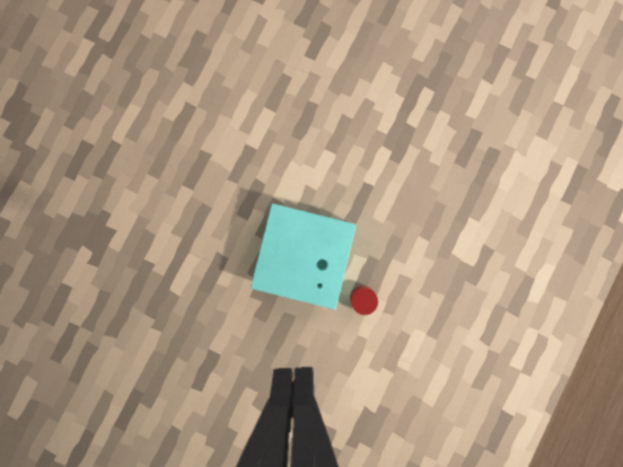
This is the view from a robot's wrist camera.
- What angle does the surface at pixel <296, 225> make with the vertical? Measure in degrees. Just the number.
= 90
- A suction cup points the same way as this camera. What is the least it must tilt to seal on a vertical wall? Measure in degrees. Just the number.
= 87
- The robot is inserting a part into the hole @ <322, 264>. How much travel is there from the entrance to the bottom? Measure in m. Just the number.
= 0.009
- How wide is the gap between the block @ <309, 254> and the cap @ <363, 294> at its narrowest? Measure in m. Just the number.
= 0.013
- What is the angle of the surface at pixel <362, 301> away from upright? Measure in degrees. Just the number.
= 90
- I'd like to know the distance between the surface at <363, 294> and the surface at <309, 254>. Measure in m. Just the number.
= 0.059
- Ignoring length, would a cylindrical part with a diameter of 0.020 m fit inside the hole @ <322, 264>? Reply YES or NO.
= NO
